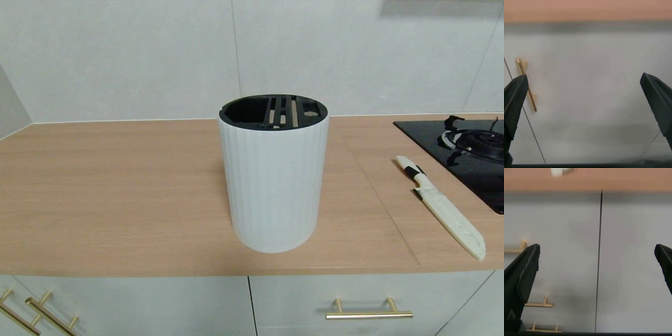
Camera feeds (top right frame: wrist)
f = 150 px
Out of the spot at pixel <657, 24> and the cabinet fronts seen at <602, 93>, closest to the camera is the spot at pixel <657, 24>.
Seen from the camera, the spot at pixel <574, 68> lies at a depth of 11.3 inches.
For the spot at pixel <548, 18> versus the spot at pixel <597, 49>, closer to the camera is the spot at pixel <548, 18>.
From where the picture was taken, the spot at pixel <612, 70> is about 11.9 inches away.
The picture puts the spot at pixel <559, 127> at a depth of 17.6 inches.
